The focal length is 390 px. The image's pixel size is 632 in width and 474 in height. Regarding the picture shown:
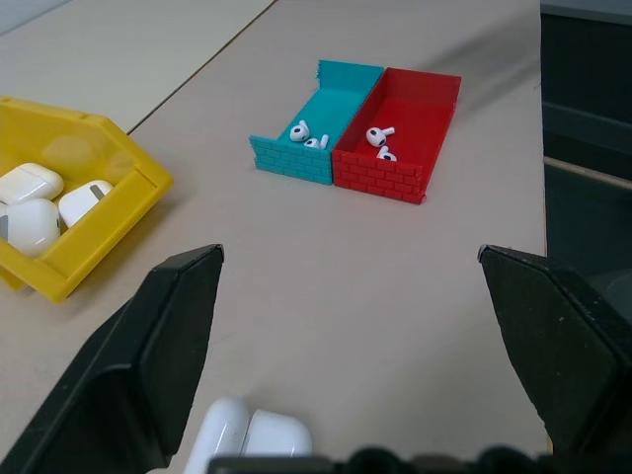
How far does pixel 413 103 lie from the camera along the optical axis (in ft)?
1.256

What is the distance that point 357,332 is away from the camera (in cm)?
23.0

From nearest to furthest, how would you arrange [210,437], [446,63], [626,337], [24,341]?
1. [626,337]
2. [210,437]
3. [24,341]
4. [446,63]

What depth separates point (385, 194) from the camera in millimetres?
298

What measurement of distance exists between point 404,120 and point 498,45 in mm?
201

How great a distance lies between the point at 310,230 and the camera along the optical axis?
0.285 metres

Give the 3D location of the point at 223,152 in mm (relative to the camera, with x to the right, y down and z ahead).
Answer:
(-85, -79, 356)

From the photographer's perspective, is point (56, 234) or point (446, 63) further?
point (446, 63)

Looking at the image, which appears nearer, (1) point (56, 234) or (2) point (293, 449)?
(2) point (293, 449)

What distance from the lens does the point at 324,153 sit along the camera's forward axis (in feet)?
0.966

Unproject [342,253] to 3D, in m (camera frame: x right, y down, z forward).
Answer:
(0.018, 0.010, 0.269)

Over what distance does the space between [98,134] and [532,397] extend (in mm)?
297

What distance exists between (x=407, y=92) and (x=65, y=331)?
0.351 m

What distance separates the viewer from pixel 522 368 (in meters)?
0.083

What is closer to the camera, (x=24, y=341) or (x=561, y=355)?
(x=561, y=355)

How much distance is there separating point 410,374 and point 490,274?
0.420 feet

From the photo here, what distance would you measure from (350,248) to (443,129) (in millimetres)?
162

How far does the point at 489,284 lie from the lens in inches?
3.94

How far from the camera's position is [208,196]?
0.319 meters

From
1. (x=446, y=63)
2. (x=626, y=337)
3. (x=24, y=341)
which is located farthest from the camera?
(x=446, y=63)

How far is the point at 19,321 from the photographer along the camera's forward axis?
10.05 inches

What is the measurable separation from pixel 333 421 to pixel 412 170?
6.69 inches

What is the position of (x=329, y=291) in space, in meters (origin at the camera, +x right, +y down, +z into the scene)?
(0.008, 0.034, 0.251)
